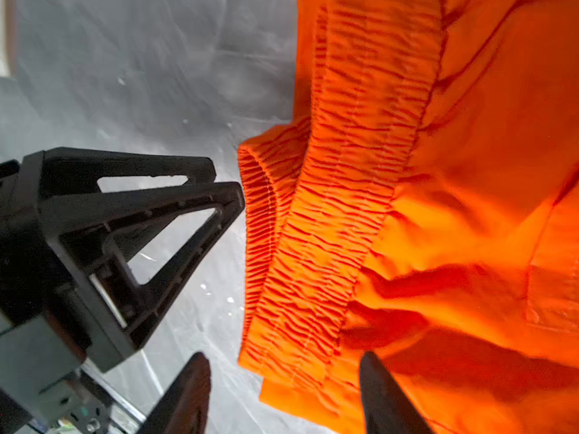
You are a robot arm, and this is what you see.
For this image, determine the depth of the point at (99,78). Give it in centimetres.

Close to 24.4 cm.

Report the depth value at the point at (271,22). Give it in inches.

7.3 in or so.

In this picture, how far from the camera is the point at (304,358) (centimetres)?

Close to 16.9 cm.

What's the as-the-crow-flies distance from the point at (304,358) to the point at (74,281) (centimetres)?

Just about 11.7 cm.

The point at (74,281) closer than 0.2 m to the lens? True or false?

True

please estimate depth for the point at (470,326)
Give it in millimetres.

The depth is 155 mm.

